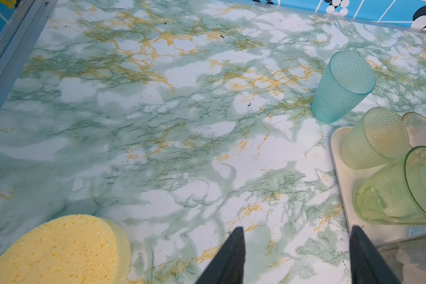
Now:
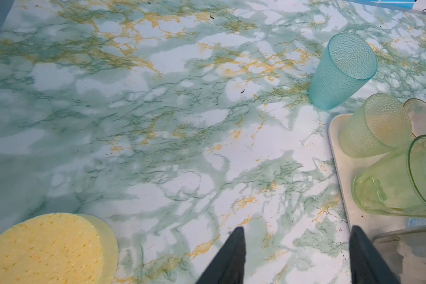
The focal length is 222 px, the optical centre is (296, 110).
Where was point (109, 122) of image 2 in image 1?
[126, 132]
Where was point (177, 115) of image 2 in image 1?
[188, 126]
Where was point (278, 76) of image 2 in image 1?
[282, 90]
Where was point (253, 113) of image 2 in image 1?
[259, 125]
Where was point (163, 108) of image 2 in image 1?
[176, 119]
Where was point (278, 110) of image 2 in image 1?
[282, 122]
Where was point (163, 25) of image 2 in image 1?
[177, 44]
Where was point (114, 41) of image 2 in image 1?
[133, 58]
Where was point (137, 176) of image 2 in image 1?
[150, 182]
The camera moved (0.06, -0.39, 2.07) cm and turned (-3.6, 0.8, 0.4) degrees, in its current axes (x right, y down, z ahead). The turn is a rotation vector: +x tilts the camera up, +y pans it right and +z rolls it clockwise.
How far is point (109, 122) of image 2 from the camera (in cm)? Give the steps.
Match in image 1: (126, 132)
Lens distortion: small
With the camera's turn undone = (126, 132) rotated by (3.6, -0.8, -0.4) degrees = (122, 119)
Parallax in x = 122 − 109 = 13 px
Pixels from centre = 122 − 296 = -174 px
Depth = (focal length × move right − pixels from centre × move ahead) ÷ parallax = (222 × 0.06 − (-174) × 2.07) ÷ 13 = (13.32 − (-360.18)) ÷ 13 = 373.5 ÷ 13 = 28.7 cm
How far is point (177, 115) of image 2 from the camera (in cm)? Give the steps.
Match in image 1: (188, 126)
Lens distortion: small
With the camera's turn undone = (188, 126) rotated by (3.6, -0.8, -0.4) degrees = (185, 113)
Parallax in x = 185 − 177 = 8 px, too small to triangulate
Depth by eye ≈ 32.4 cm
